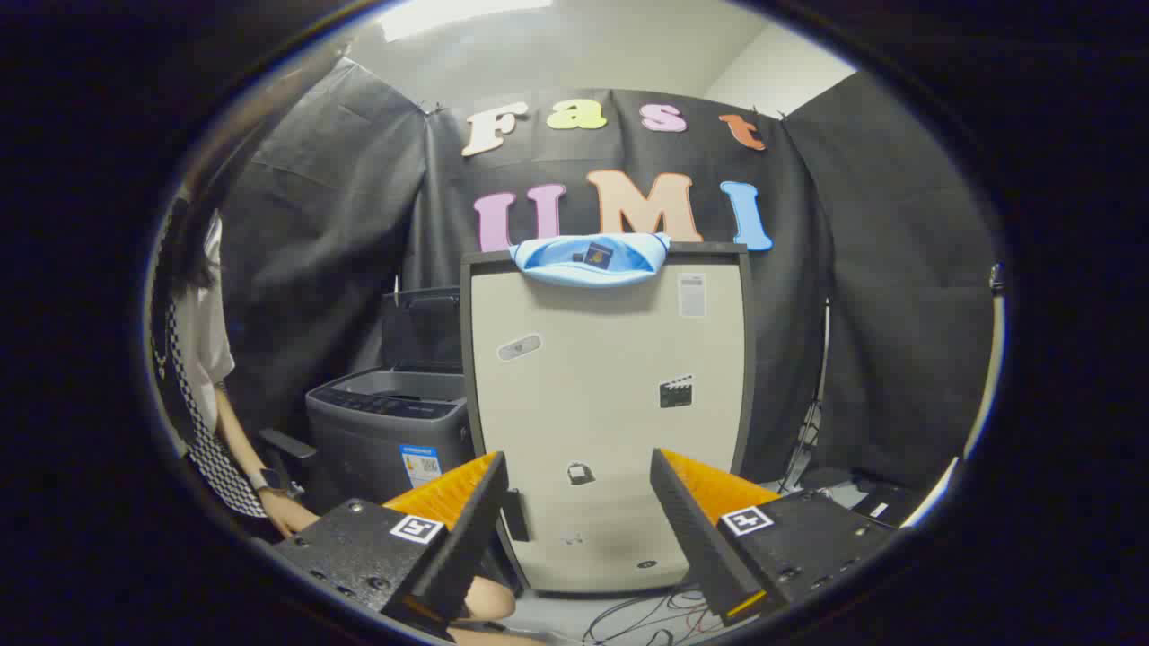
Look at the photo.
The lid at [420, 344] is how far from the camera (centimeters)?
64 cm.
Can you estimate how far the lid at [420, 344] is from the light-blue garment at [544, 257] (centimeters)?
50 cm.
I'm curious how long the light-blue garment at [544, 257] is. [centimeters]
16 cm.
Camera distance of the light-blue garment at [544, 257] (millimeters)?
306 mm.
